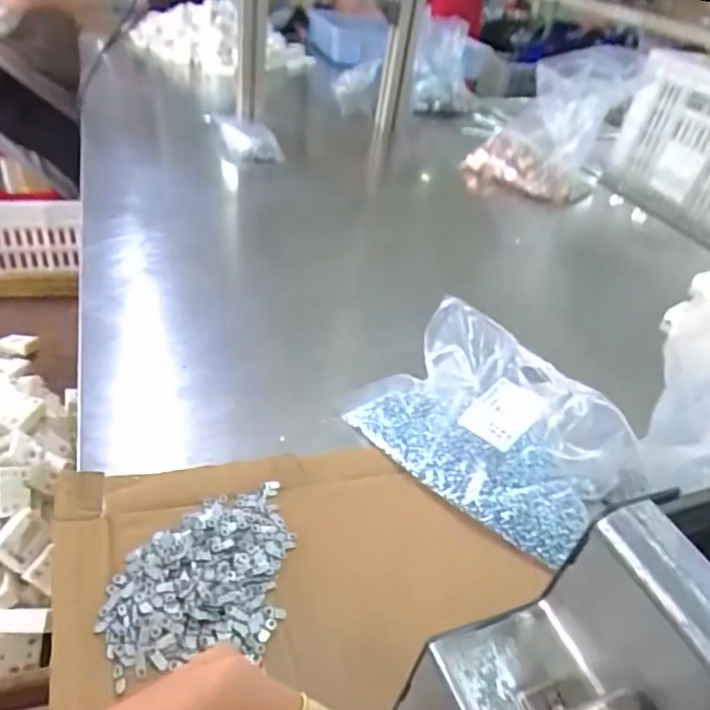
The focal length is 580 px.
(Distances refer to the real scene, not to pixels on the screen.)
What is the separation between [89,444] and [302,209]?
1.335 ft

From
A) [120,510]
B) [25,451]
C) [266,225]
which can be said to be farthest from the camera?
[266,225]

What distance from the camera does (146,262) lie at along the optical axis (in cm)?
59.2

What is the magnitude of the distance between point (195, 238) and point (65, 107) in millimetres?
1426

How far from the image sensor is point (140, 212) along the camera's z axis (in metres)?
0.69

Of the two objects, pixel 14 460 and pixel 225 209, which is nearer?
pixel 14 460

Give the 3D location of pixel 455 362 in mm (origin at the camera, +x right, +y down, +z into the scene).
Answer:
(80, 6, 467)

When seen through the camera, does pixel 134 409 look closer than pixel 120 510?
No

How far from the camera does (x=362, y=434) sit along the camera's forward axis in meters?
0.44

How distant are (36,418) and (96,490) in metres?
0.19

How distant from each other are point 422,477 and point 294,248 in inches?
14.49

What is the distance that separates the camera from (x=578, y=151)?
822 mm

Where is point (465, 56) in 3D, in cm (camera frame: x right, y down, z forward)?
(23.8, -64.1, 126.7)

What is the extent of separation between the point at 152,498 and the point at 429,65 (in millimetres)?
1203

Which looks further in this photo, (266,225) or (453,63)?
(453,63)

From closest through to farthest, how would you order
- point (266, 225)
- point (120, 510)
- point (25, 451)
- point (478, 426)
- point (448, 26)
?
1. point (120, 510)
2. point (478, 426)
3. point (25, 451)
4. point (266, 225)
5. point (448, 26)

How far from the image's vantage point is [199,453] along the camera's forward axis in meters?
0.40

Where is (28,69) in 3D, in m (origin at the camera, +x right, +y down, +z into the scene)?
(-1.062, -0.928, 1.886)

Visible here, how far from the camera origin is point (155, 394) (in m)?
0.44

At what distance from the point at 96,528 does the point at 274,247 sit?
0.41m

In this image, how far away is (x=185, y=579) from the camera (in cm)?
30.4

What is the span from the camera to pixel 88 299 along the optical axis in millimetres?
530

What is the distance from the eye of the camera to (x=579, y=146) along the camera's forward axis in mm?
812
